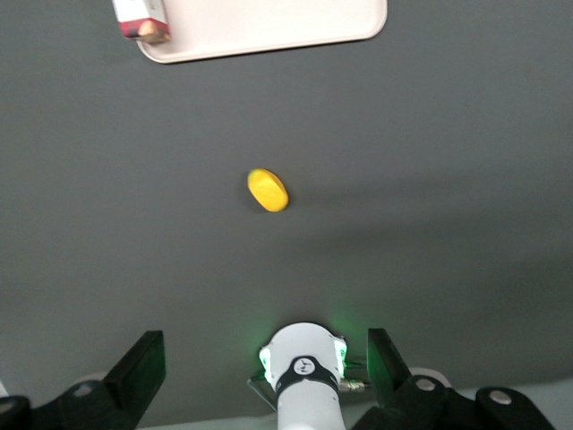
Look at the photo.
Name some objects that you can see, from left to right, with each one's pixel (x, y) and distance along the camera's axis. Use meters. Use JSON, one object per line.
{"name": "red and white box", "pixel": [142, 21], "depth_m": 0.464}
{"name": "yellow oval object", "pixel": [266, 187], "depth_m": 0.571}

